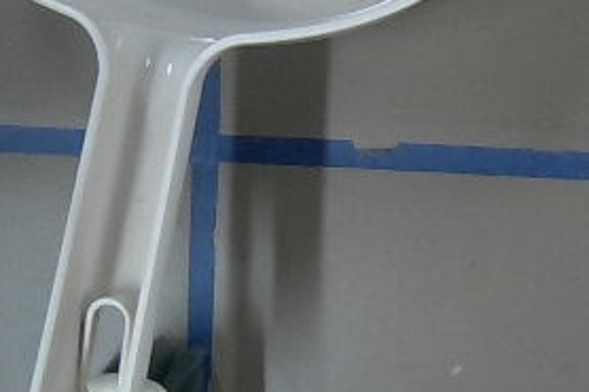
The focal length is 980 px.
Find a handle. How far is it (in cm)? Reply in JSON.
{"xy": [140, 128], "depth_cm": 29.2}
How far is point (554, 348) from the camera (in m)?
0.35
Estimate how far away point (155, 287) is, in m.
0.29
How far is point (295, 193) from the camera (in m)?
0.36
